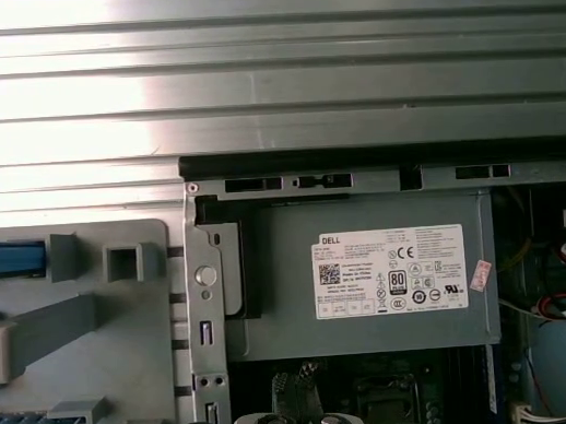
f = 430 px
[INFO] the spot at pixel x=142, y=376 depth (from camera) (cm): 35
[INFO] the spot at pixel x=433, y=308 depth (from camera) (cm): 22
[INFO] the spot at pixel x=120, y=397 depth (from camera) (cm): 35
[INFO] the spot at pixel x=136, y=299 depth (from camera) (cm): 36
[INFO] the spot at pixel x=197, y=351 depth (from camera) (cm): 20
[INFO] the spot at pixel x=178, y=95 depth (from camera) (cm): 37
